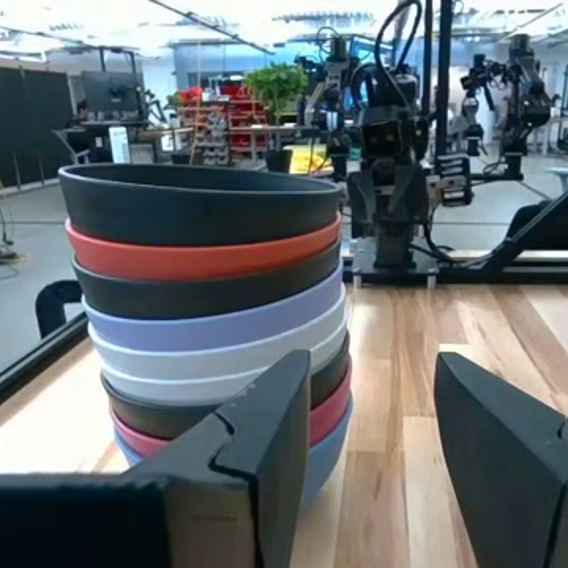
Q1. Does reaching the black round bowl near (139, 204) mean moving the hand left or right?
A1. left

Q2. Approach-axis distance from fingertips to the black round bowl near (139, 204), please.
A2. 12.2 centimeters

